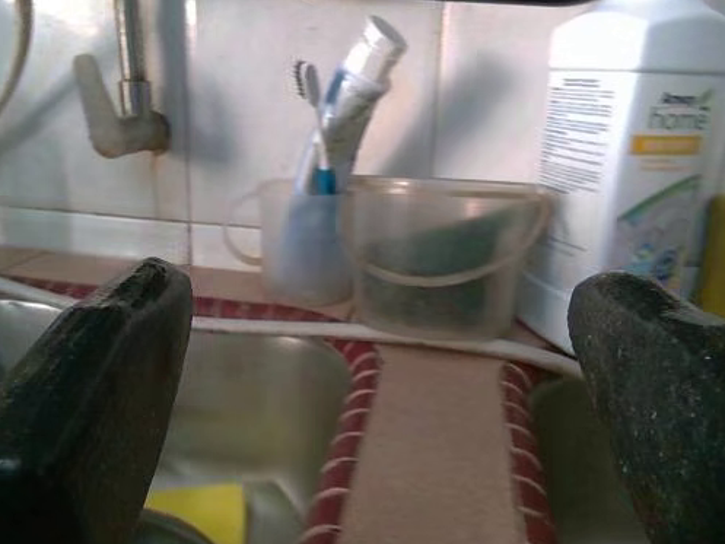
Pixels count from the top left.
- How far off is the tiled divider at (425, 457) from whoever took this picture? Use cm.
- Roughly 25.8 centimetres.
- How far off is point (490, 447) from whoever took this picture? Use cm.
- Roughly 26.7 centimetres.
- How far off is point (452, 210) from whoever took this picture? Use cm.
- Roughly 32.3 centimetres.
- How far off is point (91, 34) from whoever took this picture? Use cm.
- Roughly 43.6 centimetres.
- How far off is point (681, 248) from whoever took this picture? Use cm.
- Roughly 35.0 centimetres.
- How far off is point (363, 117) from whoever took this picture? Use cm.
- Roughly 36.2 centimetres.
